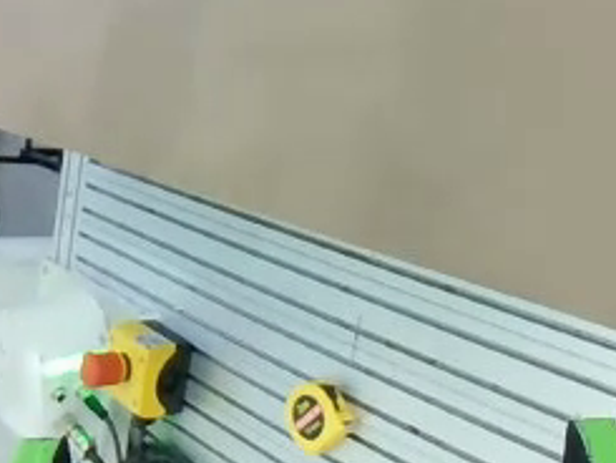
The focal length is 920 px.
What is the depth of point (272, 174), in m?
0.63
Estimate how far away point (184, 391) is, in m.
0.93
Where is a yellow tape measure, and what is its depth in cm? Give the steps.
Location: (318, 408)
Edges: (299, 386), (335, 447)
Span in pixels = √((335 − 299)² + (447 − 386)²) = 71 px
Real span ≈ 6.1 cm
Depth = focal length × real span / span in pixels = 920 × 6.1 / 71 = 79.0 cm
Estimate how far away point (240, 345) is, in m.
0.87
